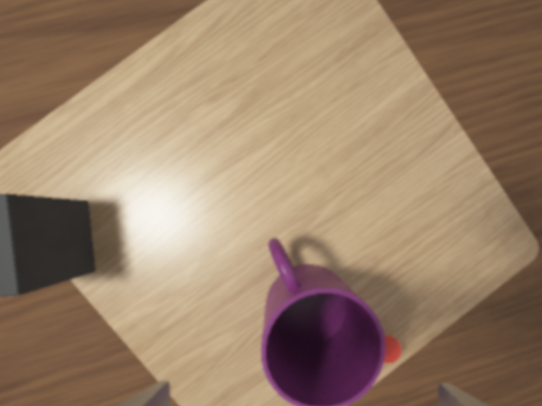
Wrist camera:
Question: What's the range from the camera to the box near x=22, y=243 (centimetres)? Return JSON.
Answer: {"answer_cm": 23.3}

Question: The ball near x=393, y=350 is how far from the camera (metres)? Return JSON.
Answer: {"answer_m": 0.283}

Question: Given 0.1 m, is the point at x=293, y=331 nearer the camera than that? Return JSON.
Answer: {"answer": false}

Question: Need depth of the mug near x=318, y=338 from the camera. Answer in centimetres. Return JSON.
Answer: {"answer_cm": 30.6}

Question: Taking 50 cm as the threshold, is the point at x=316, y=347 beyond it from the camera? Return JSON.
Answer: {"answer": false}

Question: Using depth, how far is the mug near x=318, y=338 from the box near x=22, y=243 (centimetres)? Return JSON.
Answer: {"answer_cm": 24.3}

